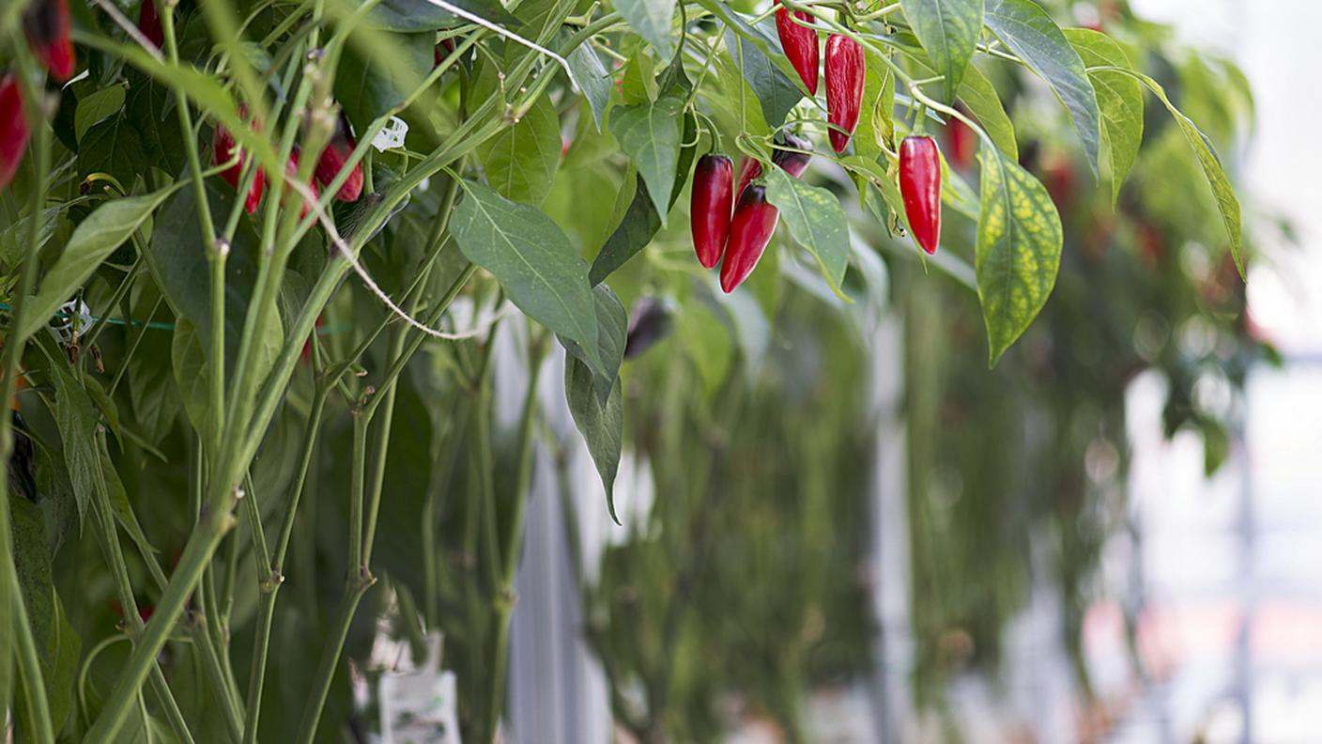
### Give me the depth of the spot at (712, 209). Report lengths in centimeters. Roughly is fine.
106cm.

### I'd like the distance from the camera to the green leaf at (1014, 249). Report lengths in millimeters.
971mm.

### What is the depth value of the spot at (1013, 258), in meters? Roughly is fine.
0.97m.

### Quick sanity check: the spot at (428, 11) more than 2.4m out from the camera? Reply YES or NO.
NO.

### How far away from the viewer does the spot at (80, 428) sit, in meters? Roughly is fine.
1.01m.

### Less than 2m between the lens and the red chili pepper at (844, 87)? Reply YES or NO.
YES.

